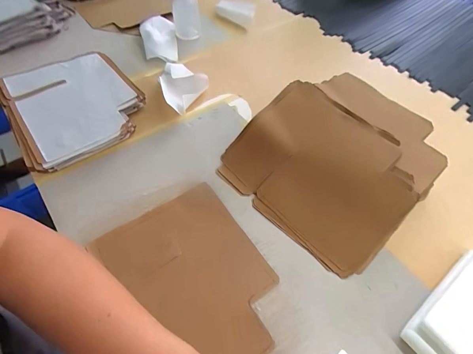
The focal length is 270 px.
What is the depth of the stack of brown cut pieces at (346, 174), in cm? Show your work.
Edge pixels: (263, 107), (400, 224)
Physical size ≈ 29.4 cm
Size in pixels = √((400 − 263)² + (224 − 107)²) = 180 px
Depth = focal length × physical size ÷ size in pixels = 270 × 29.4 ÷ 180 = 44.1 cm
